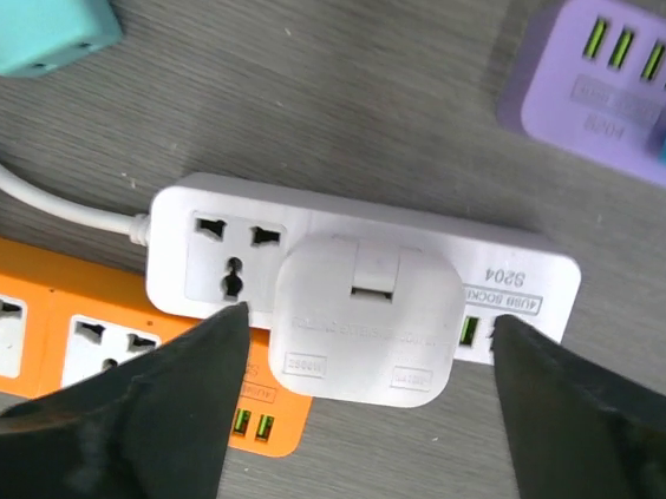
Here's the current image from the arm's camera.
Query: nearer the camera? the spot at [167, 412] or the spot at [439, 44]
Result: spot at [167, 412]
Query: closer one? the spot at [627, 427] / the spot at [281, 392]
Result: spot at [627, 427]
Query: At what distance from the camera does the spot at [399, 389] appear in centimeters? Just the number.
Result: 17.9
Query: whether the spot at [271, 379] is farther from the viewer than the spot at [554, 417]
(yes/no)
Result: Yes.
